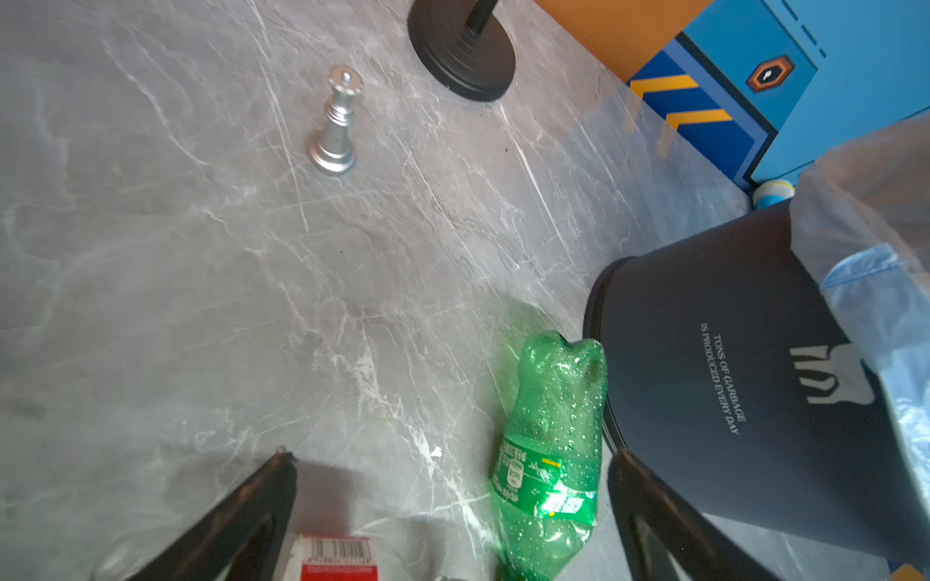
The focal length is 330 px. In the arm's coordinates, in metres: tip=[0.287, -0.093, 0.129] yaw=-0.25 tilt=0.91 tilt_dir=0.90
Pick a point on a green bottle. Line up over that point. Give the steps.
Green bottle: pixel (547, 468)
Where the gripper would land: (357, 441)
Gap right in the picture ≈ 0.095 m
Gap up in the picture ≈ -0.014 m
Picture right, in the arm's axes = (cos(yaw), sin(yaw)) = (cos(-0.25), sin(-0.25)) = (0.969, -0.247)
Picture up, in the arm's axes = (-sin(yaw), cos(yaw)) = (0.247, 0.969)
Move = gap right × picture right + gap up × picture up = 0.095 × (0.969, -0.247) + (-0.014) × (0.247, 0.969) = (0.089, -0.037) m
New position = tip + move = (0.287, -0.093) + (0.089, -0.037) = (0.376, -0.130) m
Length of the move = √(0.089² + (-0.037)²) = 0.096 m
Lined up before moving (within 0.02 m)? 0.096 ≥ 0.02, so no
